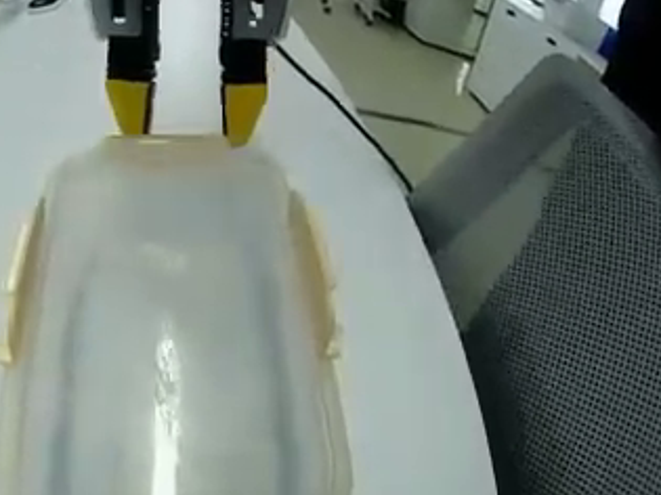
> Where along the depth axis is the spot at (353, 273), counting from the camera (cm)? Leave out the unit.
27.5
> The spot at (513, 376) vs the spot at (99, 105): is the first one farther from the camera?
No.
> Could you work out the distance between the spot at (414, 105) and the spot at (345, 250) (cm)? Leave out the unit.
233.9
> Seen from the camera, which is farther off, the spot at (414, 105) or the spot at (345, 250)?
spot at (414, 105)
